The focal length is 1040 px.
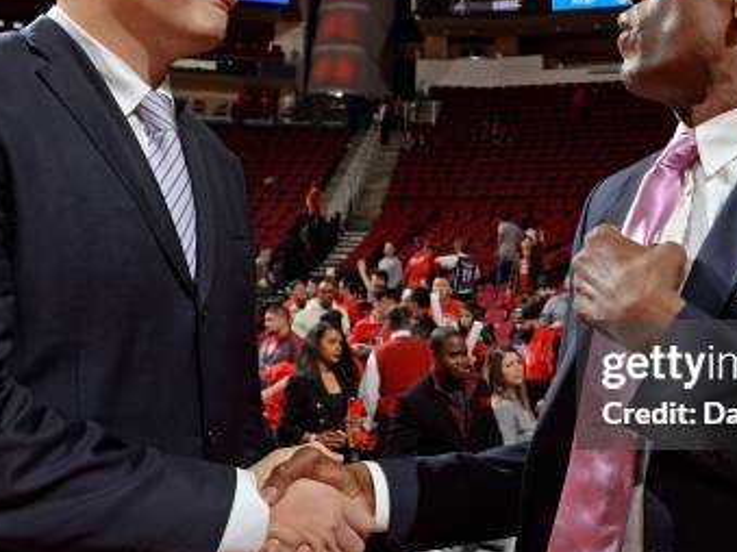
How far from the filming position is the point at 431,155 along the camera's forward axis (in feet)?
72.7

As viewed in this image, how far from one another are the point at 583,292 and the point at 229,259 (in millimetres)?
615

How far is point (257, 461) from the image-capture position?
1.74 metres

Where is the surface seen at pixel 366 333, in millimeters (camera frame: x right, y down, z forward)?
(-14, 531, 9641)

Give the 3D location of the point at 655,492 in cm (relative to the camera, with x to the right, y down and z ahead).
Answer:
(36, 27, 129)

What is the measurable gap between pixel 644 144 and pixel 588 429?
1886cm

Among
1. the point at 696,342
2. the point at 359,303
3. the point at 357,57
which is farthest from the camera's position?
the point at 357,57

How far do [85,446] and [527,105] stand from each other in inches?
856

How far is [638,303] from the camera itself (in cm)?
117

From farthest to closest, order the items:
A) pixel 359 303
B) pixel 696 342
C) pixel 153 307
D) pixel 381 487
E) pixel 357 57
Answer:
pixel 357 57, pixel 359 303, pixel 381 487, pixel 153 307, pixel 696 342

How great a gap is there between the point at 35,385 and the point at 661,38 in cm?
102

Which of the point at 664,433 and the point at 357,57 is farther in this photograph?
the point at 357,57

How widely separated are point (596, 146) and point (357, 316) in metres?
10.3

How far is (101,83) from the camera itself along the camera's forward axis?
155 cm

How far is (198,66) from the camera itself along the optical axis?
2471 centimetres

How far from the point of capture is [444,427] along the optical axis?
5410 mm

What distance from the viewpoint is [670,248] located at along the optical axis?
1213 mm

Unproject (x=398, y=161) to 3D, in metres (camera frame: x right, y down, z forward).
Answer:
(0.67, -2.49, 22.48)

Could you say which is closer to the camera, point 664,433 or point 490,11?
point 664,433

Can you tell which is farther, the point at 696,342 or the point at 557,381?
the point at 557,381

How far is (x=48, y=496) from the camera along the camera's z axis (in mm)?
1252

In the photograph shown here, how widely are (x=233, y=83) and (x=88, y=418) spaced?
24.6 m

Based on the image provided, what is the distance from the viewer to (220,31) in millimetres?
1709
